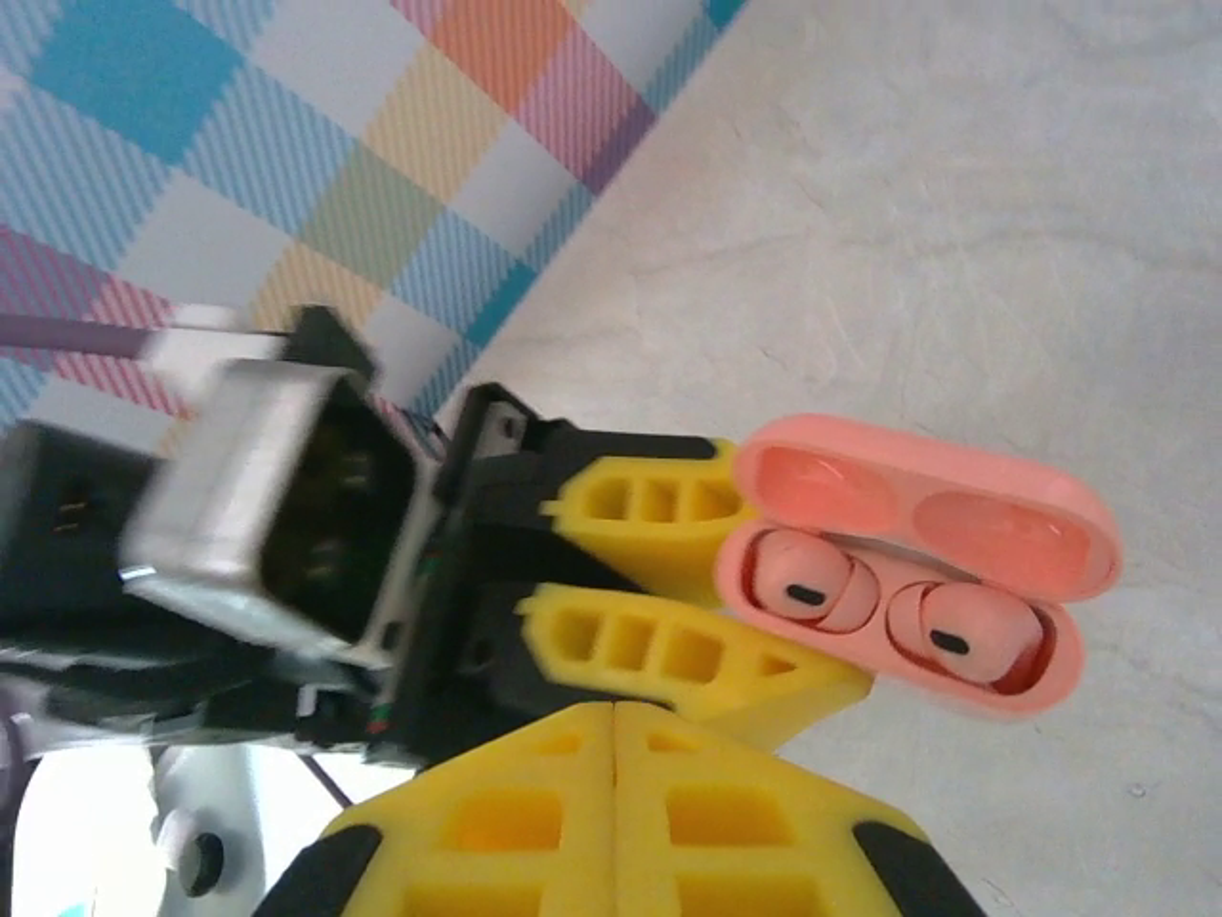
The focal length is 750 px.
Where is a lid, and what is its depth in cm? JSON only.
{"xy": [1007, 520], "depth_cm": 11.8}
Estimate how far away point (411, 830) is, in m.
0.063
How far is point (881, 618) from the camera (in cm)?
12.7
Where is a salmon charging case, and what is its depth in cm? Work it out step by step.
Location: (923, 514)
Opposite edges: (875, 673), (951, 444)
Apparent size = sqrt((951 - 875)**2 + (673 - 444)**2) = 241 px
Real size ~ 4.0 cm
Depth = focal length * real size / apparent size = 750 * 4.0 / 241 = 12.4 cm
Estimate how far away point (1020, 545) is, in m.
0.118
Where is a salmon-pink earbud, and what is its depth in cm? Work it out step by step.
Location: (804, 581)
Opposite edges: (755, 561), (878, 602)
Apparent size = sqrt((878 - 755)**2 + (602 - 561)**2) = 130 px
Real size ~ 2.2 cm
Depth = focal length * real size / apparent size = 750 * 2.2 / 130 = 12.7 cm
